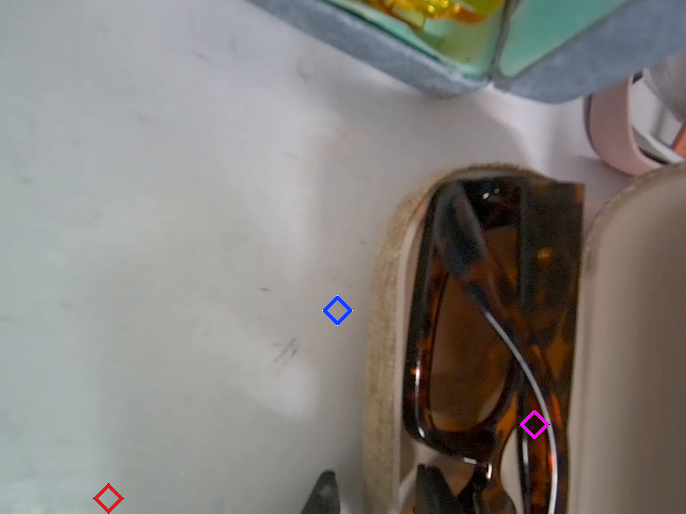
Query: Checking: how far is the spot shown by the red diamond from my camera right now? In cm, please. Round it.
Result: As far as I can tell, the spot shown by the red diamond is 8 cm from the camera.
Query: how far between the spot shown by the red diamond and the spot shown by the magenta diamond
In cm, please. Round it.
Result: Measured point to point, the spot shown by the red diamond and the spot shown by the magenta diamond are 9 cm apart.
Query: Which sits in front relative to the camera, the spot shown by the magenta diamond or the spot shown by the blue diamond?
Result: Comparing the spot shown by the magenta diamond and the spot shown by the blue diamond, the smaller distance from the camera belongs to the spot shown by the magenta diamond.
